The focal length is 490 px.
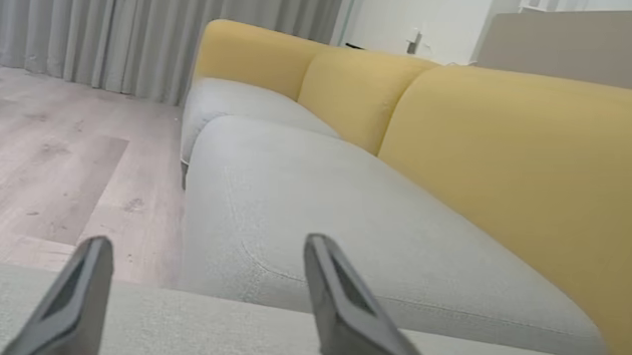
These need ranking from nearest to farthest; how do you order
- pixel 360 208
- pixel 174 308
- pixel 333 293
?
pixel 333 293
pixel 174 308
pixel 360 208

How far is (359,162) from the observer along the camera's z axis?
4.256 ft

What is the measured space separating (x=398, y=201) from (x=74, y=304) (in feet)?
3.111

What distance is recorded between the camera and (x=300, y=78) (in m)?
2.874

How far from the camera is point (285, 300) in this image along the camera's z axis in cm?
59.2

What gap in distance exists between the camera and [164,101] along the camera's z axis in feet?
11.824

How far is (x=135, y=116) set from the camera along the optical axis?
2.820 metres

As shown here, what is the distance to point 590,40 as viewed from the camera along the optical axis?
151.0cm

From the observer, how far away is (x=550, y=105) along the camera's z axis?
111.3cm

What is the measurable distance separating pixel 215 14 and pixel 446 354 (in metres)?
3.487

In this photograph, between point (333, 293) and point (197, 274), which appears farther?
point (197, 274)

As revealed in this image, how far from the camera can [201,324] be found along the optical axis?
0.366 metres

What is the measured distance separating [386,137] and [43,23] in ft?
9.165

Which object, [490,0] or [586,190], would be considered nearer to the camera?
[586,190]

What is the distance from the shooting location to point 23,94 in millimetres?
2549

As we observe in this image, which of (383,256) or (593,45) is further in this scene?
(593,45)

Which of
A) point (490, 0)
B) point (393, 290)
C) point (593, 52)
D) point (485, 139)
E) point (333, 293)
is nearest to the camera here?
point (333, 293)

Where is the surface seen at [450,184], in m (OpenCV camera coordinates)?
(0.323, 0.019, 1.313)

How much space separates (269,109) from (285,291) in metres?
1.482

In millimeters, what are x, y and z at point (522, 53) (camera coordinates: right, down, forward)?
(642, -393, 1764)

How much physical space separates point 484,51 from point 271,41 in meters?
1.238

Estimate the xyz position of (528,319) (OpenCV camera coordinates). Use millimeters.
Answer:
(276, 190, 709)

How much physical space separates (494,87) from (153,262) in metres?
0.948
